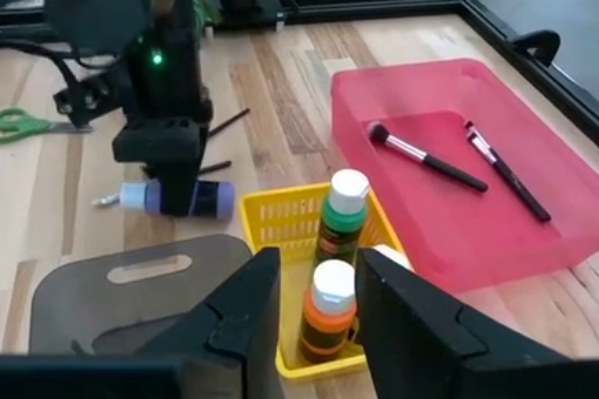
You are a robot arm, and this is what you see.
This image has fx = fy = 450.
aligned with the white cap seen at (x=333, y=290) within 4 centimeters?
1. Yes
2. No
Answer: 2
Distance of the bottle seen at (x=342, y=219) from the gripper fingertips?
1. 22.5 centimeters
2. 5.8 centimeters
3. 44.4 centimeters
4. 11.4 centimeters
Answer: 1
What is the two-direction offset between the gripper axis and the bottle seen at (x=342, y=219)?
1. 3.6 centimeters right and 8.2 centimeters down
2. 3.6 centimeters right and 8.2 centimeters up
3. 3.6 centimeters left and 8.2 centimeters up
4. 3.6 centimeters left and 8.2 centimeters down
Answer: 1
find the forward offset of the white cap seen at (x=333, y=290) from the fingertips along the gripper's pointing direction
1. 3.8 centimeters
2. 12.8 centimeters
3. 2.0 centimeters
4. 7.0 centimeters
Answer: 2
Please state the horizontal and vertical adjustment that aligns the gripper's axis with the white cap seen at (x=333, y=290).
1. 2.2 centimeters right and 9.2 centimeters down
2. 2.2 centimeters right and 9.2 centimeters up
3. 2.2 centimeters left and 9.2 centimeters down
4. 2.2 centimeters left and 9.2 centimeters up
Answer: 1
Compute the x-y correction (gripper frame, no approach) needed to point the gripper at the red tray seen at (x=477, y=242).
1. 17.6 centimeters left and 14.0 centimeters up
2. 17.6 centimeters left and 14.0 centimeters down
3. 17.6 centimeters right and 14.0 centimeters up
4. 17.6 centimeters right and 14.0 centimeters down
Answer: 4
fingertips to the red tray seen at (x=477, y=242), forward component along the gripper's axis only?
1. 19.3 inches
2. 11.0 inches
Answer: 2
